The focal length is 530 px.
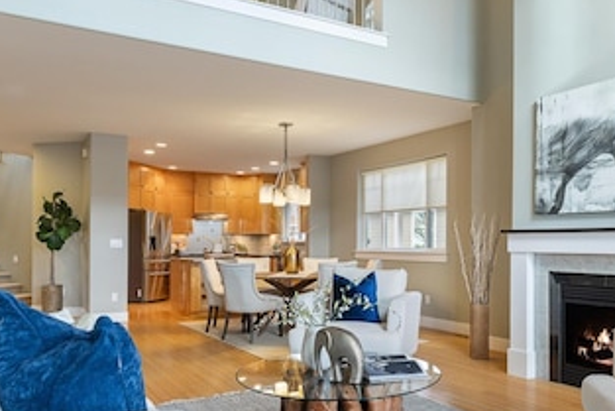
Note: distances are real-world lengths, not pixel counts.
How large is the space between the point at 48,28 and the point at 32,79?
1.33 meters

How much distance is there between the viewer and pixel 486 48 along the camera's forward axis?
577 centimetres

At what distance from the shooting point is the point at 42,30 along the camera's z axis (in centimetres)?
403

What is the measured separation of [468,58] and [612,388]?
4178mm

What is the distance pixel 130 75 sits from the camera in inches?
196

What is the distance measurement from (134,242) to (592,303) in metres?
8.22

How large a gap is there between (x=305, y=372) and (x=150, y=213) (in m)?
8.10

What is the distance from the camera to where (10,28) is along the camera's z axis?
4.01m

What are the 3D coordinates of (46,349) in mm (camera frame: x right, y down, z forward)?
(-733, 410, 1498)

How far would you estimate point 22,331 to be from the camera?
1.48 m

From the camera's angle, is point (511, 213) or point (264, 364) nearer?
point (264, 364)

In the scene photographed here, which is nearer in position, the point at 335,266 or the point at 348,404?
the point at 348,404

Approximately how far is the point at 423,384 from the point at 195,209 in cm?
974

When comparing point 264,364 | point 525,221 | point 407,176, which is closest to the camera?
point 264,364

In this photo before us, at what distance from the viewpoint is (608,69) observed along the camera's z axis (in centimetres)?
404

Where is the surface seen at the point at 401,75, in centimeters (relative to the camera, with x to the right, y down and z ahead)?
(93, -124, 528)

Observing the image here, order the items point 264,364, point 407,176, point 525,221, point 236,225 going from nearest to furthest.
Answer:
point 264,364 < point 525,221 < point 407,176 < point 236,225

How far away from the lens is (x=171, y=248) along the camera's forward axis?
1107 cm

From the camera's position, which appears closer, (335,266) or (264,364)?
(264,364)

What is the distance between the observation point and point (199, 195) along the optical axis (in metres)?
11.7

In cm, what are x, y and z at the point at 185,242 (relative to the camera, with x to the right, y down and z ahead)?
(-256, 84, 1135)

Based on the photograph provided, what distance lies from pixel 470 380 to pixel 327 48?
314 centimetres

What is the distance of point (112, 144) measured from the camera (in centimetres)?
754
